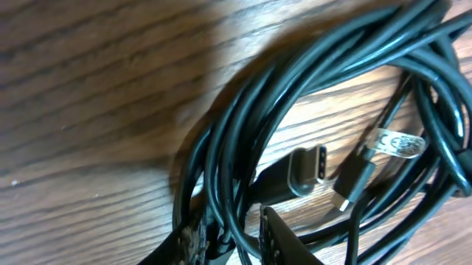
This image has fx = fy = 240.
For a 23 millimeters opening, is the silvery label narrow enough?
Yes.

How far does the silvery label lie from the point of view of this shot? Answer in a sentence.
The camera is separated from the silvery label by 104 millimeters.

